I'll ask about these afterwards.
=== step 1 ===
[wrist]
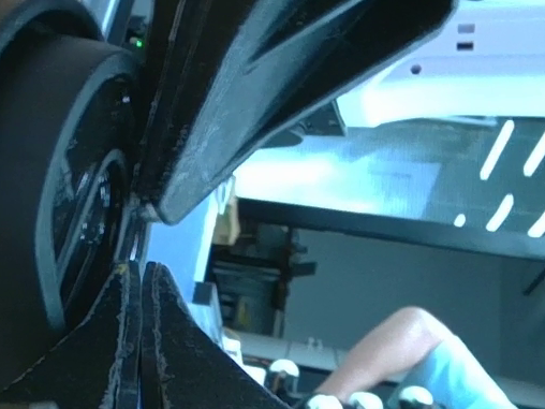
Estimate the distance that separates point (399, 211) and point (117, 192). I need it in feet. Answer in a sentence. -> The actual distance between point (399, 211) and point (117, 192) is close to 14.8 feet.
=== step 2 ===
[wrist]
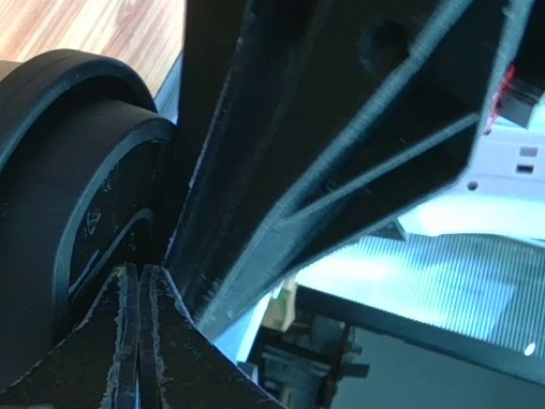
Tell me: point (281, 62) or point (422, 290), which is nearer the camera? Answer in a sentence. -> Of point (281, 62) and point (422, 290), the shallower in depth is point (281, 62).
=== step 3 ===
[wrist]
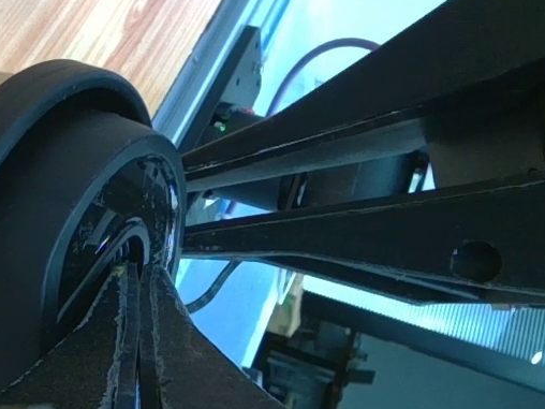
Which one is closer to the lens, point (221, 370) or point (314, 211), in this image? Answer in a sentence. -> Checking point (221, 370) against point (314, 211), the one with less depth is point (221, 370).
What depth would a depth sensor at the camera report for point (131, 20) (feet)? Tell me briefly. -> Point (131, 20) lies at roughly 1.1 feet from the camera.
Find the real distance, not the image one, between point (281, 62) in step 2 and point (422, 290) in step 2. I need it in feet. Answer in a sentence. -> A string stretched from point (281, 62) in step 2 to point (422, 290) in step 2 would measure 14.7 feet.
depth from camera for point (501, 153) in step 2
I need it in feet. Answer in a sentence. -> The image puts point (501, 153) in step 2 at a depth of 1.3 feet.
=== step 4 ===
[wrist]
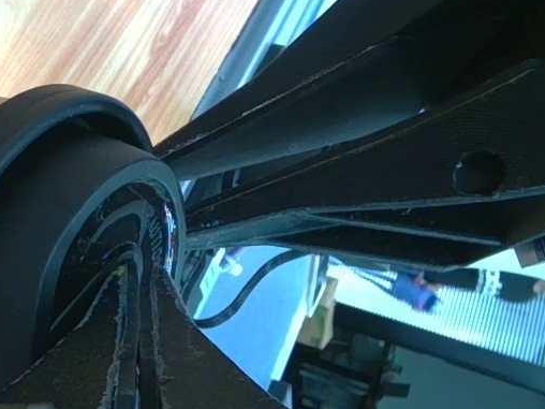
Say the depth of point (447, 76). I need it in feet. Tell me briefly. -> The distance between the lens and point (447, 76) is 0.5 feet.
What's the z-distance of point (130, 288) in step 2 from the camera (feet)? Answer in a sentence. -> The range from the camera to point (130, 288) in step 2 is 0.4 feet.
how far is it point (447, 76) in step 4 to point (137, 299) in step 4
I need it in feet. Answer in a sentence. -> A string stretched from point (447, 76) in step 4 to point (137, 299) in step 4 would measure 0.3 feet.
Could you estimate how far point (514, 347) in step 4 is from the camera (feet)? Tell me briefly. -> Point (514, 347) in step 4 sits 14.5 feet from the camera.
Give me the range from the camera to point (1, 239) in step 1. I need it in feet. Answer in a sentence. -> From the lens, point (1, 239) in step 1 is about 0.3 feet away.
